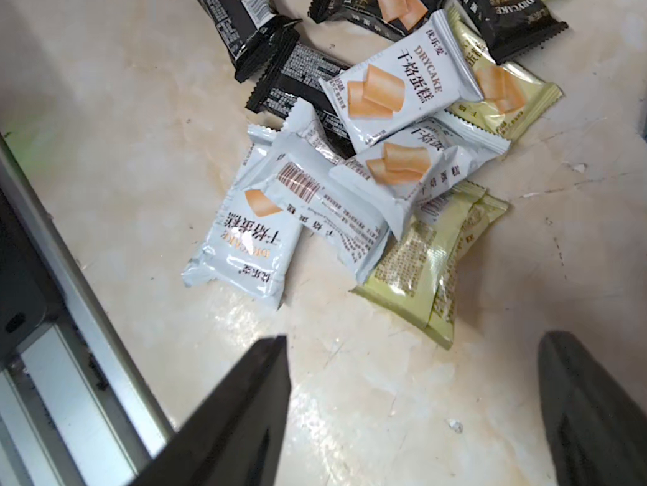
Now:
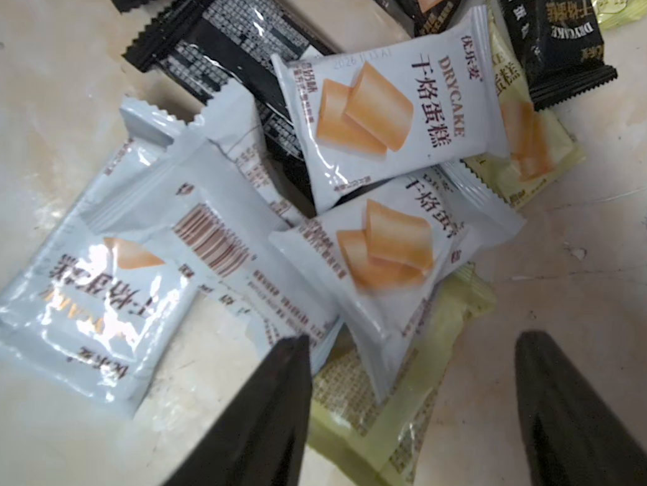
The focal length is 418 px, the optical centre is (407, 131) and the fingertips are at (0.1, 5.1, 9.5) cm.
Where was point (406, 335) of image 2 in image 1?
[408, 200]
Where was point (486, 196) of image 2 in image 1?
[470, 129]
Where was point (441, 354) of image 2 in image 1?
[454, 233]
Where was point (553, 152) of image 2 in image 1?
[526, 92]
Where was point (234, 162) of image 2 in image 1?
[305, 138]
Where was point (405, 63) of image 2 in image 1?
[393, 58]
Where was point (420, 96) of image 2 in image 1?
[407, 74]
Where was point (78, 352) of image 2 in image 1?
[243, 267]
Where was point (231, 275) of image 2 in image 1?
[311, 200]
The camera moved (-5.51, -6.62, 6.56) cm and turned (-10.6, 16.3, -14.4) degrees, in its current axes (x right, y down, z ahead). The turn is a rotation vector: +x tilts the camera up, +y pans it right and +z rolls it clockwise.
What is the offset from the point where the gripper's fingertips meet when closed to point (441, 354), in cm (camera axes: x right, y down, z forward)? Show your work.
Same point in image 1: (454, 233)
Lens distortion: small
Corrected for the turn = (454, 233) rotated by (10.6, -16.3, 14.4) degrees = (318, 148)
Disparity in y = 148 − 354 = -206 px
Pixels from centre = 148 − 131 = 17 px
Depth = (focal length × move down − pixels from centre × move ahead) ÷ disparity = (418 × (-6.62) − 17 × 6.56) ÷ (-206) = (-2767.16 − 111.52) ÷ (-206) = -2878.68 ÷ (-206) = 14.0 cm
Right of the camera ≈ 1.1 cm
Down from the camera ≈ 7.0 cm
Offset = (right, down, depth) − fingertips = (1.1, 7.0, 14.0) − (0.1, 5.1, 9.5) = (1.0, 1.9, 4.5) cm
Would the fingertips close on that exact spot? no
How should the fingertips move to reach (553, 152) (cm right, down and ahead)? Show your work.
Same point in image 1: (526, 92)
Lens distortion: small
Corrected for the turn = (526, 92) rotated by (10.6, -16.3, 14.4) degrees = (422, 32)
Disparity in x = 422 − 553 = -131 px
Pixels from centre = 422 − 407 = 15 px
Depth = (focal length × move right − pixels from centre × move ahead) ÷ disparity = (418 × (-5.51) − 15 × 6.56) ÷ (-131) = (-2303.18 − 98.4) ÷ (-131) = -2401.58 ÷ (-131) = 18.3 cm
Right of the camera = (x − centre x) × depth ÷ focal length = (553 − 407) × 18.3 ÷ 418 = 6.4 cm
Down from the camera = (y − centre y) × depth ÷ focal length = (152 − 131) × 18.3 ÷ 418 = 0.9 cm
Offset = (right, down, depth) − fingertips = (6.4, 0.9, 18.3) − (0.1, 5.1, 9.5) = (6.3, -4.2, 8.8) cm
Would the fingertips close on that exact spot? no
